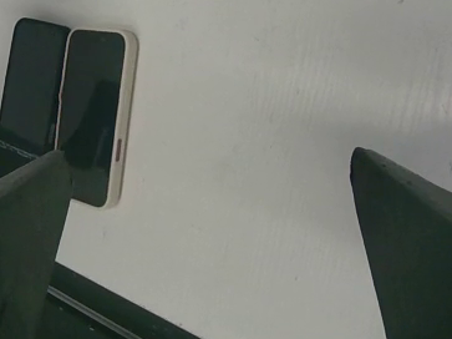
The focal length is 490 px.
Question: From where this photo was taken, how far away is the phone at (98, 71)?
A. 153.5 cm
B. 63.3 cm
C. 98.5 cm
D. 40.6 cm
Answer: D

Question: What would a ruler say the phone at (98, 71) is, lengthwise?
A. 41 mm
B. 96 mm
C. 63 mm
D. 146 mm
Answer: D

